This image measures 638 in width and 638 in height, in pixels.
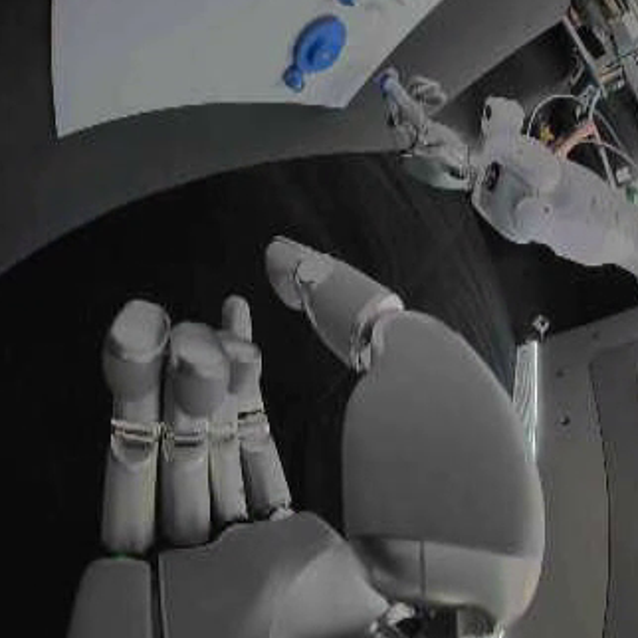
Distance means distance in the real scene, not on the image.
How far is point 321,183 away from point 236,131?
74.3 centimetres

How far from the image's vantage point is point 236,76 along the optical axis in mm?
208

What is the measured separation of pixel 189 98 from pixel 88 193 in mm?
119

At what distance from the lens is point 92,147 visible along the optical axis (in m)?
0.156

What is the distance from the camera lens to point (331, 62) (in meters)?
0.239

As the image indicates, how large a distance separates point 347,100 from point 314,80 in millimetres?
104

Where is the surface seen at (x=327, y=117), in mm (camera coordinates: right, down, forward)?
(19, -259, 391)

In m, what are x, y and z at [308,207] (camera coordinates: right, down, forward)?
(-0.034, -0.314, 0.914)

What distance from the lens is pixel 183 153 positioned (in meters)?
0.252

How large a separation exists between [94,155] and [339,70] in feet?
0.930

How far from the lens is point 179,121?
21.1cm

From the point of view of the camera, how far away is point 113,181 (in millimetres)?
203

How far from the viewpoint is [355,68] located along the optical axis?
30.4 cm

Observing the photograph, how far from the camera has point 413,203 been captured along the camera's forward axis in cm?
151.6

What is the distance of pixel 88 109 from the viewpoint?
0.125 metres

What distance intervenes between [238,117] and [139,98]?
0.129 meters

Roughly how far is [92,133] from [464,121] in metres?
1.560

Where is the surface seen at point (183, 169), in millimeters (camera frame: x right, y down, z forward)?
(-155, -146, 275)
